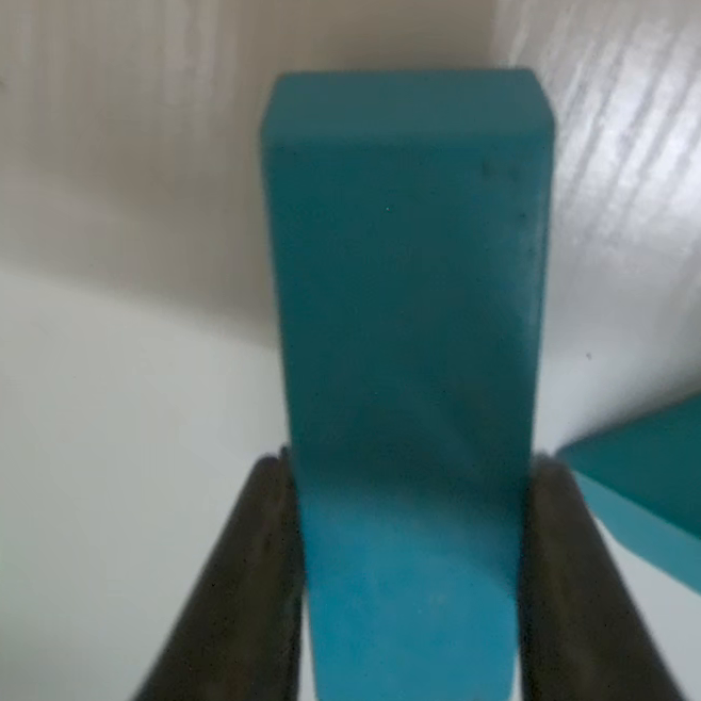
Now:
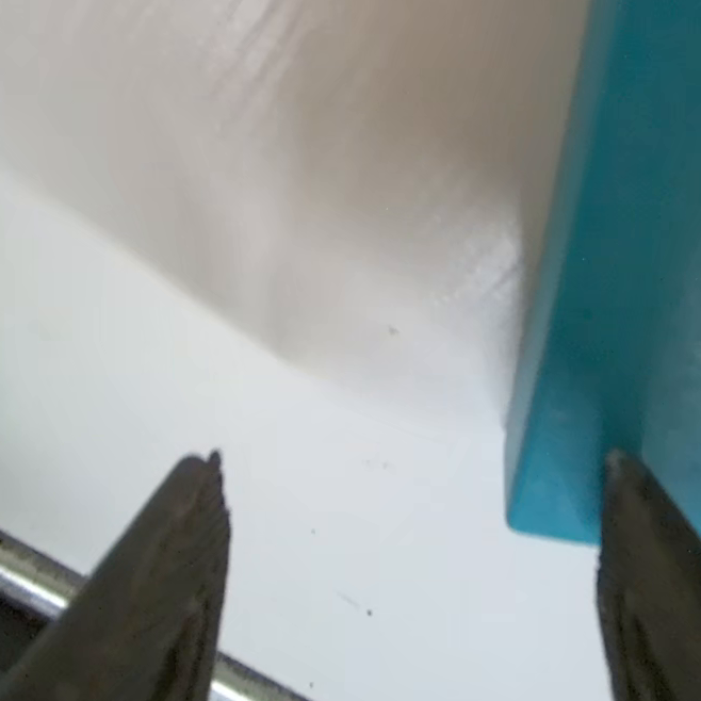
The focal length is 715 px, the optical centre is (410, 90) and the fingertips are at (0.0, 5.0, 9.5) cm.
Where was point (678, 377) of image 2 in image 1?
[442, 483]
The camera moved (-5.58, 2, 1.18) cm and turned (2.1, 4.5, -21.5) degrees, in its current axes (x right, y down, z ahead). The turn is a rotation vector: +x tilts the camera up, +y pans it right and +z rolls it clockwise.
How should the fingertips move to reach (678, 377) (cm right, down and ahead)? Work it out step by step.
Match in image 1: (442, 483)
Lens distortion: small
With the camera's turn undone = (442, 483) rotated by (-2.1, -4.5, 21.5) degrees = (232, 494)
Parallax in x = 232 - 678 = -446 px
Pixels from centre = 232 - 410 = -178 px
Depth = (focal length * move right - pixels from centre * move ahead) / parallax = (715 * (-5.58) - (-178) * 1.18) / (-446) = (-3989.7 - (-210.04)) / (-446) = -3779.66 / (-446) = 8.5 cm
Right of the camera ~ 3.2 cm
Down from the camera ~ 3.2 cm
From the fingertips = (right, down, depth) - fingertips = (3.2, 3.2, 8.5) - (0.0, 5.0, 9.5) = (3.2, -1.8, -1.0) cm
Would the fingertips close on that exact spot? no
